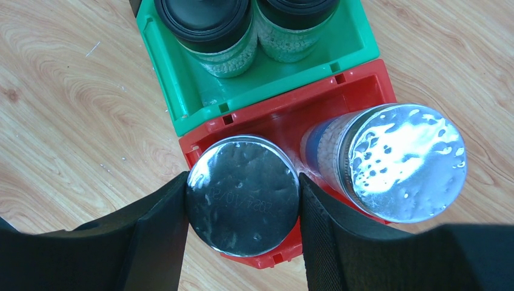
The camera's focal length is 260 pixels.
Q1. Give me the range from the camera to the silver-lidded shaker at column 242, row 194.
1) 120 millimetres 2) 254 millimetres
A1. 1)

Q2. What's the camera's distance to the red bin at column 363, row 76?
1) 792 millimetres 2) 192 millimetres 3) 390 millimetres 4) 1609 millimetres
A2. 2)

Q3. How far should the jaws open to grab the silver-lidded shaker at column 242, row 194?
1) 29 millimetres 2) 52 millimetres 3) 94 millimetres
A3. 2)

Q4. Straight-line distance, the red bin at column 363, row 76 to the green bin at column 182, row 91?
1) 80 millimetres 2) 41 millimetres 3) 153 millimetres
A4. 3)

